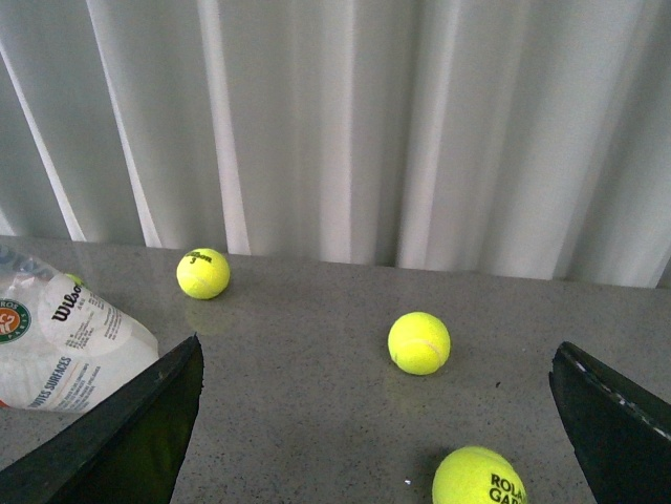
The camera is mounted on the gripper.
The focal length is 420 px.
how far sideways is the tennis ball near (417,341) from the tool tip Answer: Best guess: 7.8 cm to the right.
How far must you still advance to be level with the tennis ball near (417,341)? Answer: Looks like 26.4 cm.
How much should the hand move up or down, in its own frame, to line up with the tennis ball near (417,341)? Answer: Move 23.0 cm down.
